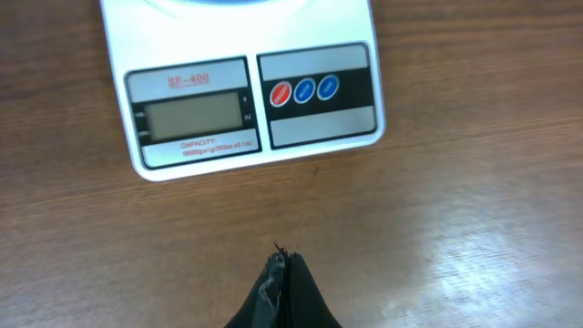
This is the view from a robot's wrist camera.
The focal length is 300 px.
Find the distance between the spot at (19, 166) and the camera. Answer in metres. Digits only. 0.174
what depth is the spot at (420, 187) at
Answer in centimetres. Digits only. 20.4
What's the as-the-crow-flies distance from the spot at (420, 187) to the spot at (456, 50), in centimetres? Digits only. 10.2
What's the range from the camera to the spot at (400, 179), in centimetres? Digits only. 20.3
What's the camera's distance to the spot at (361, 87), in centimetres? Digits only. 18.1
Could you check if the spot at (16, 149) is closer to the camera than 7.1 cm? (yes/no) no
